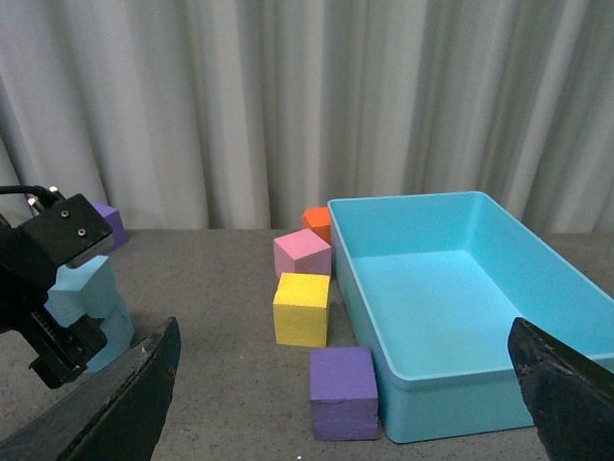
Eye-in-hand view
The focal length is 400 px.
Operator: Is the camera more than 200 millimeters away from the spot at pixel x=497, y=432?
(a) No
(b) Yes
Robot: b
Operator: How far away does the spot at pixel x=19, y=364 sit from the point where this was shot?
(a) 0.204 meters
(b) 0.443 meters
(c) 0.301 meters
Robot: b
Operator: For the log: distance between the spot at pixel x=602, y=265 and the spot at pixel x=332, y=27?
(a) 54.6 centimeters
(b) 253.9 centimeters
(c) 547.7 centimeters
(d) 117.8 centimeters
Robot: a
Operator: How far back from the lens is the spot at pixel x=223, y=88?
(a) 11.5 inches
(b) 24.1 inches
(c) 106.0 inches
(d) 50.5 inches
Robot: b
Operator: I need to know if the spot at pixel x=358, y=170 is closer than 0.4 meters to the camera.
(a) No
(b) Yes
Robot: a
